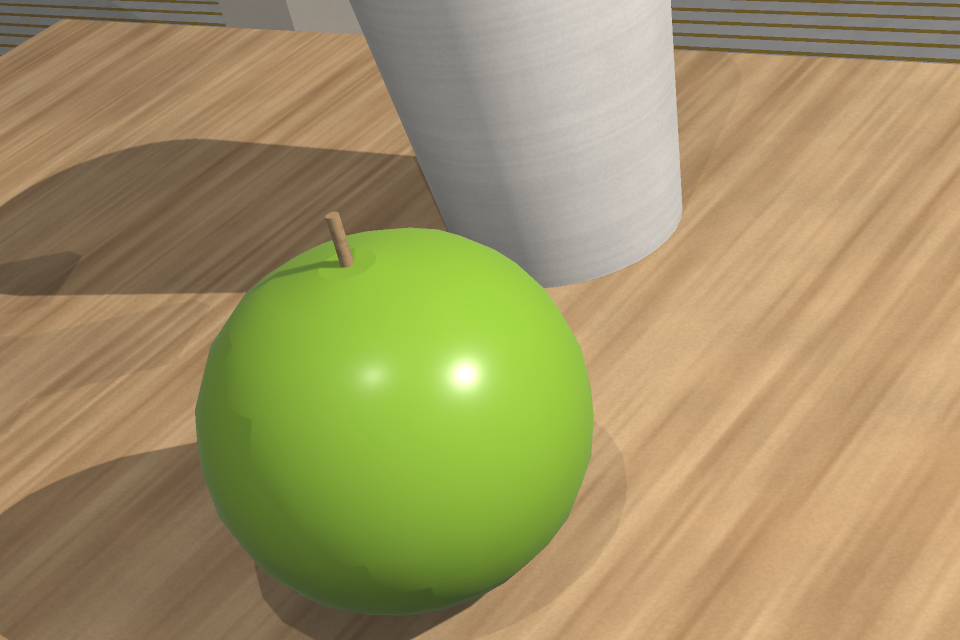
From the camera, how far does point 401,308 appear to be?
312 millimetres

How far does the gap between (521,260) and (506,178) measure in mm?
25

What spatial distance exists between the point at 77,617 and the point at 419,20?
14.9 centimetres

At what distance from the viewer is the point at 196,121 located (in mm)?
587

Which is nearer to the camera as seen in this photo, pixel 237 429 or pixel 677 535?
pixel 237 429

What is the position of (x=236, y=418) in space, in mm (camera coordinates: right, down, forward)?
(-43, 17, 315)

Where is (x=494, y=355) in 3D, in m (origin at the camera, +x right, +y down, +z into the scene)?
(0.003, 0.006, 0.311)

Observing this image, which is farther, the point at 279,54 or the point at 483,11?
the point at 279,54

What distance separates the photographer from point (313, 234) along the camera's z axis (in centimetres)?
49.6

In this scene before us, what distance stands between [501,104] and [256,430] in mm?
126

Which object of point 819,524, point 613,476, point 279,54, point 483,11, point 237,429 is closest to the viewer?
point 237,429

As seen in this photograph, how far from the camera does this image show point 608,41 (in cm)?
40.5

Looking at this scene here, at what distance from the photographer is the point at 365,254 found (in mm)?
325

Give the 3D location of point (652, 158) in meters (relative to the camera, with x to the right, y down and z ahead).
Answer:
(0.041, -0.039, 0.431)

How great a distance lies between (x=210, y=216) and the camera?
52.2 cm

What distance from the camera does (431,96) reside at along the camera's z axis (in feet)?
1.360

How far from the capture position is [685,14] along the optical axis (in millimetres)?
2715

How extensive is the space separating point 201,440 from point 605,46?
0.140 m

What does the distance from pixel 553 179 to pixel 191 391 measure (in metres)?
0.102

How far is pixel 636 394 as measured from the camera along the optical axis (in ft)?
1.286

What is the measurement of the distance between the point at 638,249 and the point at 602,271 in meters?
0.011

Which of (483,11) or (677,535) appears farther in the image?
(483,11)

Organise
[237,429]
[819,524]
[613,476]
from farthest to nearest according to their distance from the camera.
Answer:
[613,476], [819,524], [237,429]
